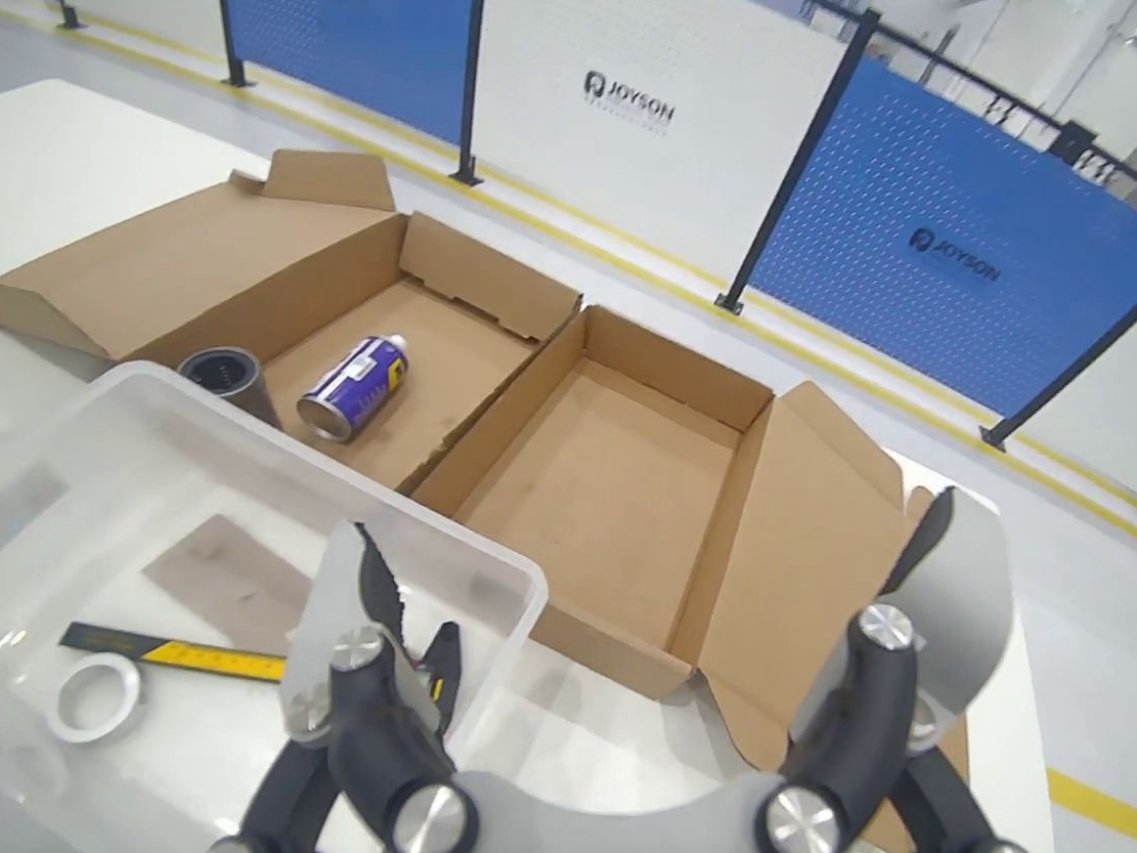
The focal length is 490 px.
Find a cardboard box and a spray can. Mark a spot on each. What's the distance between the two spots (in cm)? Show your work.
Cardboard box: pixel (743, 551), depth ≈ 36.7 cm
Spray can: pixel (347, 397), depth ≈ 37.9 cm
Offset across the image ≈ 32.8 cm
Depth offset = 37.9 - 36.7 = 1.2 cm
Distance = √(offset across the image² + depth offset²) = √(32.8² + 1.2²) = 32.8 cm
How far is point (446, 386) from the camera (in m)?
0.467
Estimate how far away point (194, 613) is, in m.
0.297
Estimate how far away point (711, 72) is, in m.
1.839
